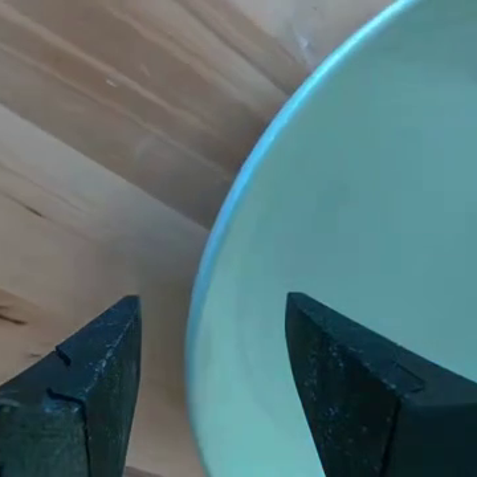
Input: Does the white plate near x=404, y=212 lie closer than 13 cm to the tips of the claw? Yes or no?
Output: yes
